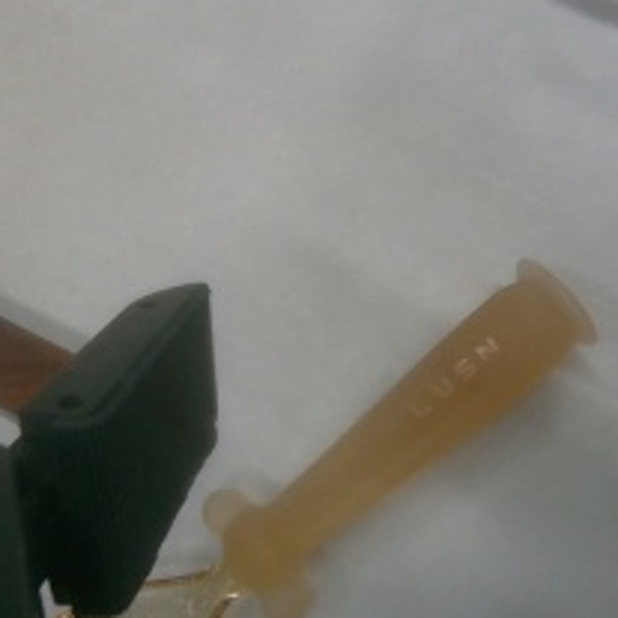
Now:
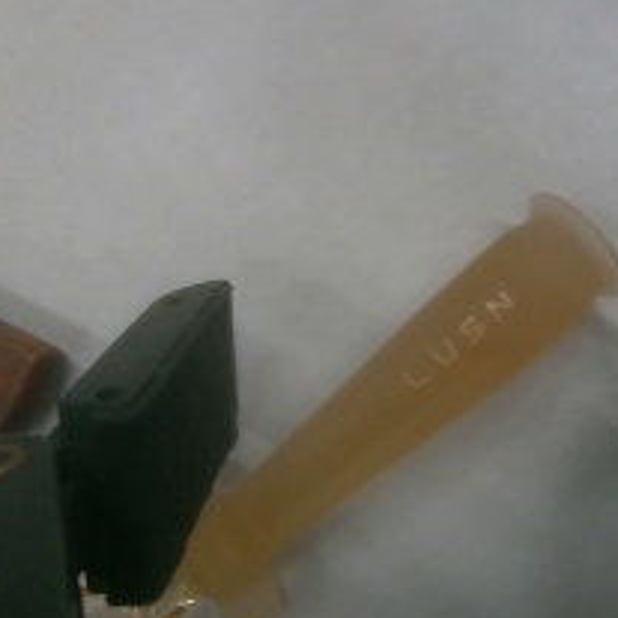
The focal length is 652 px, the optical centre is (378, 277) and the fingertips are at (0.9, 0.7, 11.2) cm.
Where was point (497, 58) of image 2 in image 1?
[493, 150]
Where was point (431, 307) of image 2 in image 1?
[434, 352]
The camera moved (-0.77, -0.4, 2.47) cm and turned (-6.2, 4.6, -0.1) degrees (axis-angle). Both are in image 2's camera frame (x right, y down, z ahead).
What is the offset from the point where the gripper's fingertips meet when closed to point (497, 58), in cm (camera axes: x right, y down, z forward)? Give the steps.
Same point in image 1: (493, 150)
Lens distortion: small
With the camera's turn undone = (493, 150) rotated by (6.2, -4.6, 0.1) degrees = (442, 77)
Shift in x = 442 - 497 = -55 px
Pixels from centre = 442 - 378 = 64 px
Depth = (focal length × move right - pixels from centre × move ahead) / shift = (652 × (-0.77) - 64 × 2.47) / (-55) = (-502.04 - 158.08) / (-55) = -660.12 / (-55) = 12.0 cm
Right of the camera = (x - centre x) × depth / focal length = (497 - 378) × 12.0 / 652 = 2.2 cm
Down from the camera = (y - centre y) × depth / focal length = (58 - 277) × 12.0 / 652 = -4.0 cm
From the fingertips = (right, down, depth) - fingertips = (2.2, -4.0, 12.0) - (0.9, 0.7, 11.2) = (1.3, -4.7, 0.8) cm
Would closing now pinch that exact spot? no
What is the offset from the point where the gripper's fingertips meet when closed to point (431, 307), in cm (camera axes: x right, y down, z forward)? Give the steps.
Same point in image 1: (434, 352)
Lens distortion: small
With the camera's turn undone = (434, 352) rotated by (6.2, -4.6, 0.1) degrees = (381, 281)
Shift in x = 381 - 431 = -50 px
Pixels from centre = 381 - 378 = 3 px
Depth = (focal length × move right - pixels from centre × move ahead) / shift = (652 × (-0.77) - 3 × 2.47) / (-50) = (-502.04 - 7.41) / (-50) = -509.45 / (-50) = 10.2 cm
Right of the camera = (x - centre x) × depth / focal length = (431 - 378) × 10.2 / 652 = 0.8 cm
Down from the camera = (y - centre y) × depth / focal length = (307 - 277) × 10.2 / 652 = 0.5 cm
From the fingertips = (right, down, depth) - fingertips = (0.8, 0.5, 10.2) - (0.9, 0.7, 11.2) = (-0.1, -0.2, -1.0) cm
Would closing now pinch that exact spot? yes
